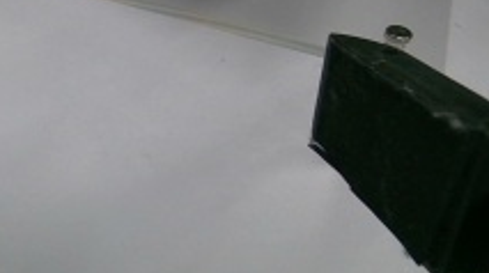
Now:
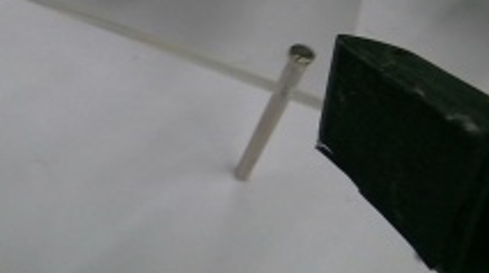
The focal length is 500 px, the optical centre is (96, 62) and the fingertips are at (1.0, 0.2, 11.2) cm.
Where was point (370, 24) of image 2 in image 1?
[462, 16]
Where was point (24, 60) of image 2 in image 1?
[119, 65]
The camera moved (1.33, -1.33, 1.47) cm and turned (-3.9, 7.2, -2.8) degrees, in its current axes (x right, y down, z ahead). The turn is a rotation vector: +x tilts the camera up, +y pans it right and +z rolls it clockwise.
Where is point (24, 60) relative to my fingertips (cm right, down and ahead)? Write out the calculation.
Match in image 1: (119, 65)
Lens distortion: small
Without the rotation = (119, 65) rotated by (3.9, -7.2, 2.8) degrees = (57, 30)
Shift in x = 57 - 24 = 33 px
Pixels from centre = 57 - 96 = -39 px
Depth = (focal length · move right - pixels from centre · move ahead) / shift = (500 · 1.33 - (-39) · 1.47) / 33 = (665 - (-57.33)) / 33 = 722.33 / 33 = 21.9 cm
Right of the camera = (x - centre x) · depth / focal length = (24 - 96) · 21.9 / 500 = -3.2 cm
Down from the camera = (y - centre y) · depth / focal length = (60 - 62) · 21.9 / 500 = -0.1 cm
Offset = (right, down, depth) - fingertips = (-3.2, -0.1, 21.9) - (1.0, 0.2, 11.2) = (-4.2, -0.3, 10.7) cm
Between the fingers? no
